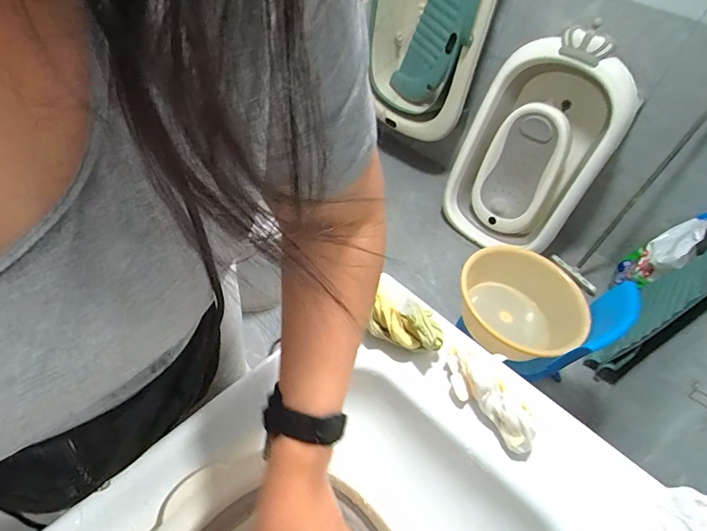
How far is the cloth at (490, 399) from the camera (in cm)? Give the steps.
Opposite edges: (457, 346), (522, 455)
True size ≈ 14.3 cm
Size in the image = √((522 − 457)² + (455 − 346)²) = 127 px
Focal length ≈ 410 px
Distance from the camera = focal length × true size ÷ size in the image = 410 × 14.3 ÷ 127 = 46.2 cm
